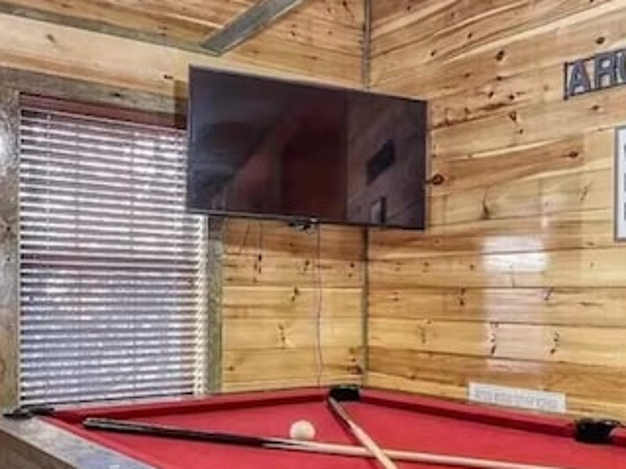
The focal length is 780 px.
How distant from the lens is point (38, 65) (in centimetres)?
360

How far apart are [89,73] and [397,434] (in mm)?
2467

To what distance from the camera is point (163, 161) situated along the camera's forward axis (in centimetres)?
394

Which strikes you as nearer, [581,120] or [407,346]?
[581,120]

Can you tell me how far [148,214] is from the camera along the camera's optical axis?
3882 mm

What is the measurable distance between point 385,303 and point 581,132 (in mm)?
1538

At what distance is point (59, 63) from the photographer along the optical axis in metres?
3.65

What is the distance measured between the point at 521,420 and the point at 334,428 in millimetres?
502

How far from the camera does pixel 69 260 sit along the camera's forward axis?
367cm

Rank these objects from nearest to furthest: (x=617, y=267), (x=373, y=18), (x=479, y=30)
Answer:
1. (x=617, y=267)
2. (x=479, y=30)
3. (x=373, y=18)

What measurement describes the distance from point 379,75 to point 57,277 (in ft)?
6.84

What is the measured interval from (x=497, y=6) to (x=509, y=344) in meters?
1.62

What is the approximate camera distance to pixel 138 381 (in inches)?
149

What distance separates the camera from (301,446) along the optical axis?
1742mm

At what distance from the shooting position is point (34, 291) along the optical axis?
3574 millimetres

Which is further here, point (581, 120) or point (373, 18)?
point (373, 18)

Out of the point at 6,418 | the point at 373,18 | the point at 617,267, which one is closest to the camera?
the point at 6,418

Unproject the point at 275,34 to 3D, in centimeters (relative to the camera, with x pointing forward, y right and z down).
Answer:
(427, -19, -106)

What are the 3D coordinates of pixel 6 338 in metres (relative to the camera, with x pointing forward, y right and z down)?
(3.44, -1.30, 0.45)

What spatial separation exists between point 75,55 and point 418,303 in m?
2.06

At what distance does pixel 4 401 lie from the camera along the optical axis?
3.40m

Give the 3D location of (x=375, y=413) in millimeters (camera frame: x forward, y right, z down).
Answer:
(2366, 194, 549)

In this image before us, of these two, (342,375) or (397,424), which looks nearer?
(397,424)
